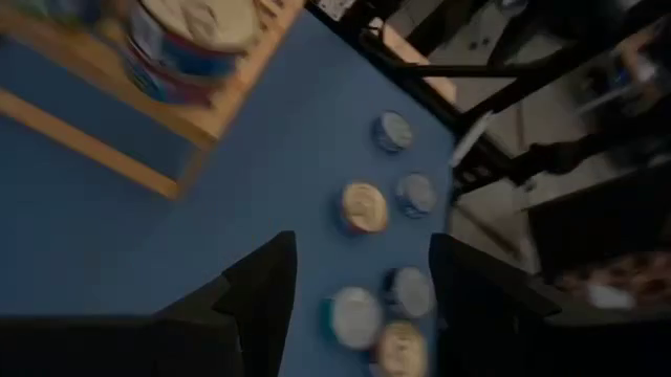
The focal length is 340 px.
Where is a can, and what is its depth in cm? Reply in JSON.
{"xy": [192, 35], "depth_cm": 21.3}
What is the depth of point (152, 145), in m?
0.43
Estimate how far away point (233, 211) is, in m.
0.46
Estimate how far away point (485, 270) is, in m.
0.08
